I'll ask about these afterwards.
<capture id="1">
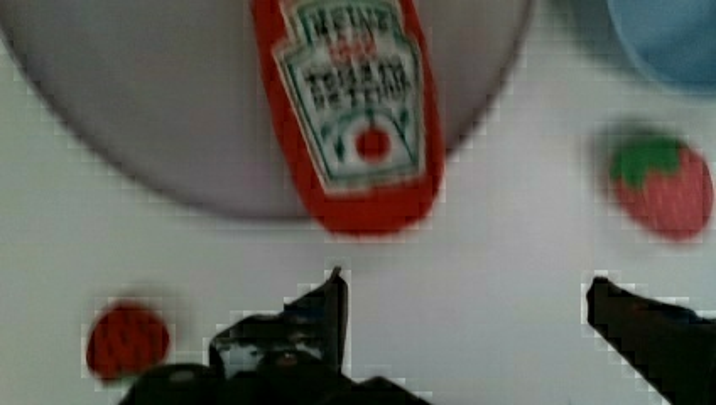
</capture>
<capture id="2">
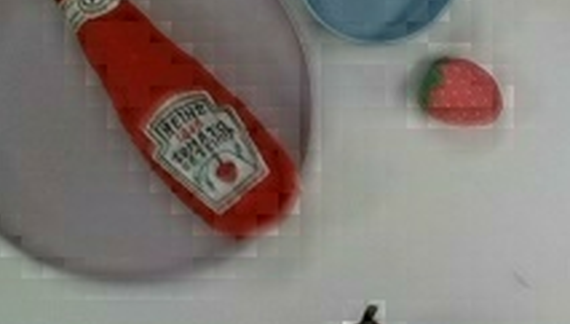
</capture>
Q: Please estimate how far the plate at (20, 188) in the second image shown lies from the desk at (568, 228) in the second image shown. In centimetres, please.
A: 36.5 cm
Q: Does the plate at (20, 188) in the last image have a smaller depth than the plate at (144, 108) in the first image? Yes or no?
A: No
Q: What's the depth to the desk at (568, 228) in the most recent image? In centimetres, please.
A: 54.7 cm
